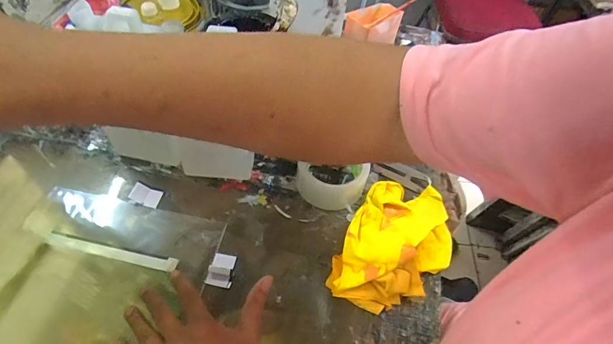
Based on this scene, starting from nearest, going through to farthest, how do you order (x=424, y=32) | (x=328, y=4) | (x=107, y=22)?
(x=107, y=22), (x=328, y=4), (x=424, y=32)

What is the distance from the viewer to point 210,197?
52.2 centimetres

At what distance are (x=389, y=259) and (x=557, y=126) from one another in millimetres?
265

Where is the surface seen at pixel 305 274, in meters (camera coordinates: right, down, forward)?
(-0.001, 0.129, 0.474)

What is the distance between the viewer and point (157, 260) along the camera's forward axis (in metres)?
0.46

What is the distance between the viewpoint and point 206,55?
0.20m

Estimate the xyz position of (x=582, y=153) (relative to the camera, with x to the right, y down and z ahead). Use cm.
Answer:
(15.5, -1.0, 21.4)

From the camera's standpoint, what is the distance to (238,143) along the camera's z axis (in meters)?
0.24

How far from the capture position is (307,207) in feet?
1.73

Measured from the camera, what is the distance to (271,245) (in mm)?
495

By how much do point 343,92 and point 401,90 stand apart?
41mm

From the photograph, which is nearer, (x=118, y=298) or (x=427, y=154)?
(x=427, y=154)

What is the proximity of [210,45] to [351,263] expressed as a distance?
327 mm

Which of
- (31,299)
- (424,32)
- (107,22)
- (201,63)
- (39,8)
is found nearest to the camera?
(201,63)

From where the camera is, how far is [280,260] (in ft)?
1.58

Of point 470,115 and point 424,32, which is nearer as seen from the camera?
point 470,115

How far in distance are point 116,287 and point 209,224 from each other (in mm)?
128

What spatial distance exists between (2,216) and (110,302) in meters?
0.20

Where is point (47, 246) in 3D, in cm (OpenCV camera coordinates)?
(-31.7, 9.2, 46.5)

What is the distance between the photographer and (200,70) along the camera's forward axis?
7.84 inches

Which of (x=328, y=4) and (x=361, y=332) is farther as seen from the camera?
(x=328, y=4)

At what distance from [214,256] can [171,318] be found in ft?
0.32

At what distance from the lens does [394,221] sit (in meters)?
0.48
